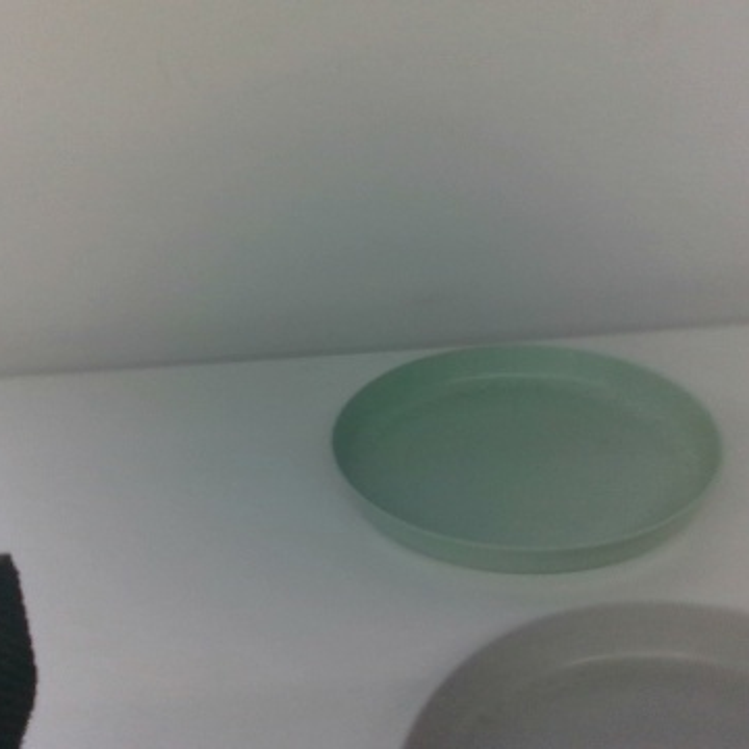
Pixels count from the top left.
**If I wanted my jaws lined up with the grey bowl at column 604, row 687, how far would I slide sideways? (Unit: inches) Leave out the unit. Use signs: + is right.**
3.4

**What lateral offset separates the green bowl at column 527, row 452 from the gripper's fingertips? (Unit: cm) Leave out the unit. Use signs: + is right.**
8.5

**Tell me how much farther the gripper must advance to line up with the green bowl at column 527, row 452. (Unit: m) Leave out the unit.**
0.339

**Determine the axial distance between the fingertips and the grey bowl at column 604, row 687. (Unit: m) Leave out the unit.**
0.180

